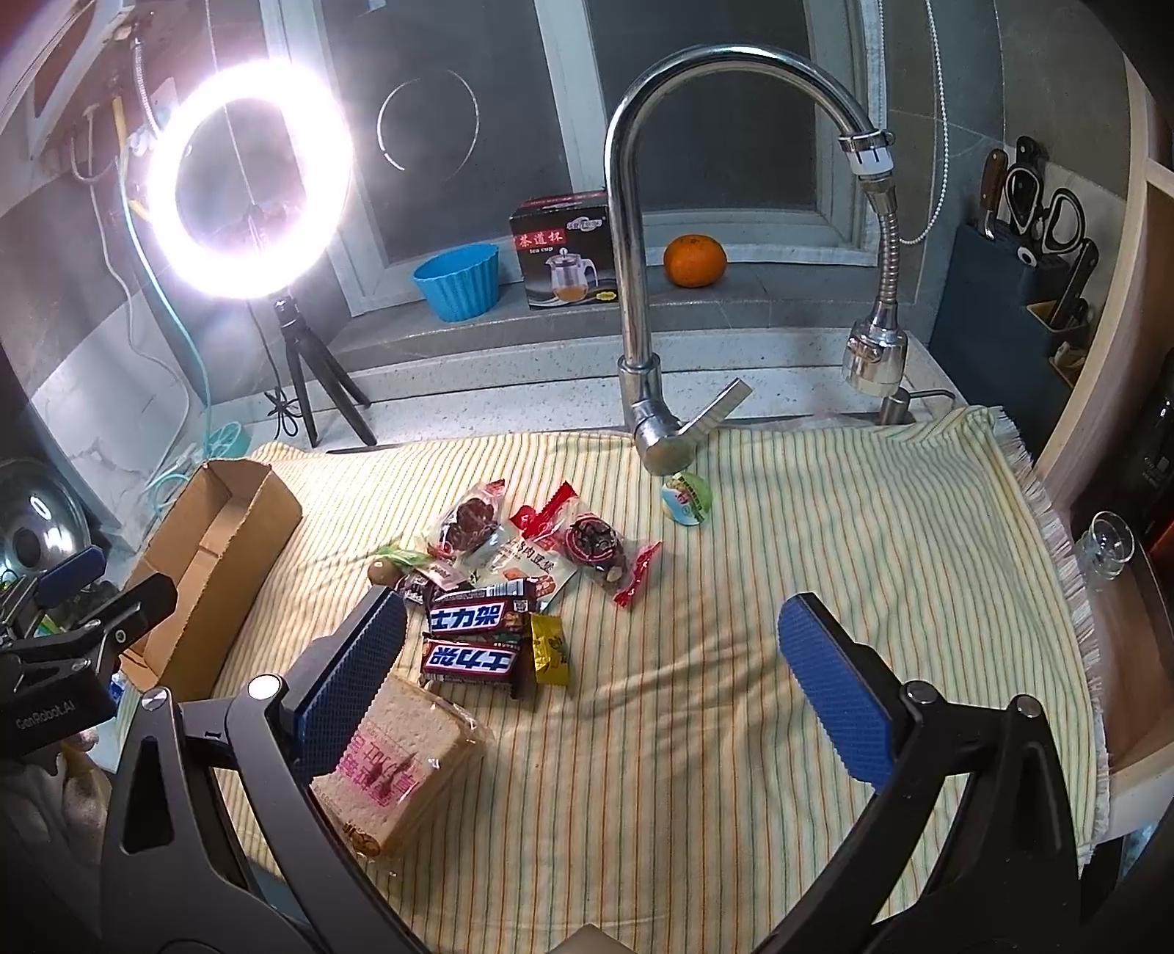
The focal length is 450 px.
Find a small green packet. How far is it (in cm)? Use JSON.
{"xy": [687, 500], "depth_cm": 32.2}
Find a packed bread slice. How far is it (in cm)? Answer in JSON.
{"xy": [397, 771], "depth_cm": 19.2}
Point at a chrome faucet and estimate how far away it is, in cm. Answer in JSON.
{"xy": [639, 294], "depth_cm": 31.1}
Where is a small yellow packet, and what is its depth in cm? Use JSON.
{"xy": [551, 650], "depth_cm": 25.5}
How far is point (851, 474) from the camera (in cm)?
32.2
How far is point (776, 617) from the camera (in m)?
0.262
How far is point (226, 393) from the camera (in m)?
0.599
